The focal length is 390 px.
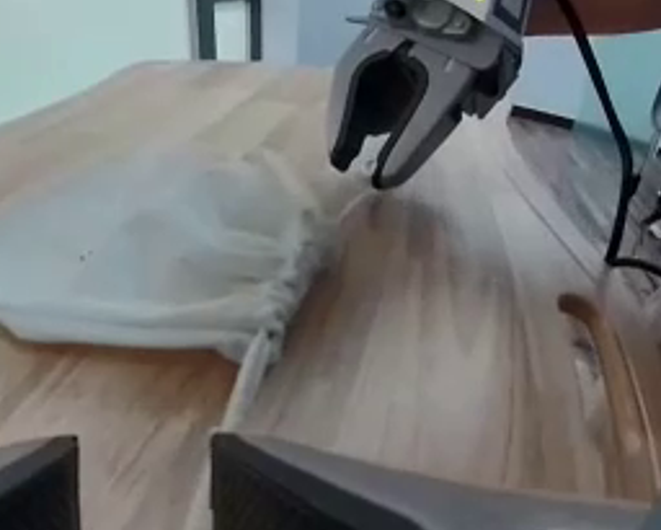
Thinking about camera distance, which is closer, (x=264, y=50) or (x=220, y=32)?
(x=220, y=32)

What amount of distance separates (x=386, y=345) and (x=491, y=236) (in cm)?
16.1

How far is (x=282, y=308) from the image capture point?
0.206 meters

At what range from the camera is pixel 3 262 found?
18.6 centimetres

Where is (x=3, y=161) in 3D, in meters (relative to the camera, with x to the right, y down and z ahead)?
(-0.354, -0.122, 0.321)

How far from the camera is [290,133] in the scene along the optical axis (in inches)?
17.90

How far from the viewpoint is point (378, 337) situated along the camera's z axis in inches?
8.85

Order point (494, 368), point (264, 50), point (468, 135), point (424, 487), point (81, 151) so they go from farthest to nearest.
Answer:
point (264, 50), point (468, 135), point (81, 151), point (494, 368), point (424, 487)

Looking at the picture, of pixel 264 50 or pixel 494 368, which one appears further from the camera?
pixel 264 50

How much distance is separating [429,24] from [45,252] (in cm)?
30.3

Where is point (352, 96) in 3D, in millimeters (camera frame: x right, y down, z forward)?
(22, -123, 292)

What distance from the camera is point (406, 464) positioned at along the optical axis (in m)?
0.170

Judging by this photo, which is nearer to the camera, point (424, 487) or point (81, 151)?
point (424, 487)

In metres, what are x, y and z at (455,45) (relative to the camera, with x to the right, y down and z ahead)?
(0.094, -0.142, 0.261)

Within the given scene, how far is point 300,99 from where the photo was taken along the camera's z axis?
0.571 meters

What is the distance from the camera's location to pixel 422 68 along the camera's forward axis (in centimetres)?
27.5

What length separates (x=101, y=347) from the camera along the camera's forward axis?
173 mm

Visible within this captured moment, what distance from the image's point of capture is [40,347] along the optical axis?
0.161 meters

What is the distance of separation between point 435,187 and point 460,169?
0.065 m

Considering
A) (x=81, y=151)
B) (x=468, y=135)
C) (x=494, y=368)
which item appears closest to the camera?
(x=494, y=368)

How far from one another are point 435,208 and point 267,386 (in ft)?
0.754

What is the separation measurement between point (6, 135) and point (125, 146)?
0.670ft

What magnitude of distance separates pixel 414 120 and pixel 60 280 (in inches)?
9.99
